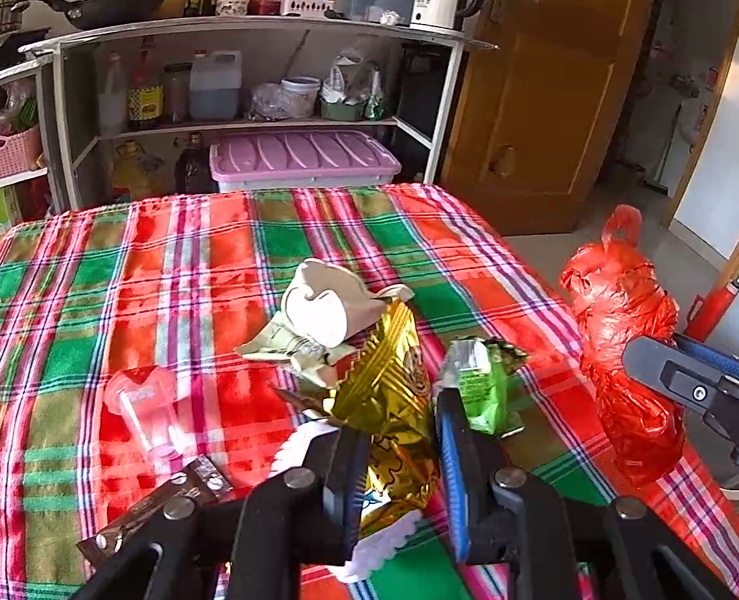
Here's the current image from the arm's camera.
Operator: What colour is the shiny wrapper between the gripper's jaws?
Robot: The shiny wrapper is gold.
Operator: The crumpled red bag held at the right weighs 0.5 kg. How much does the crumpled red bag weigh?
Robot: 0.5 kg
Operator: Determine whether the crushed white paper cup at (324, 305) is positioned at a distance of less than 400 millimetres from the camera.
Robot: yep
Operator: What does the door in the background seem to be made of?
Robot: Brown wood
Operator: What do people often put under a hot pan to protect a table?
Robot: A trivet
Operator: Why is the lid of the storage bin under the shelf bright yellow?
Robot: The storage bin's lid isn't yellow; it is a pinkish purple.
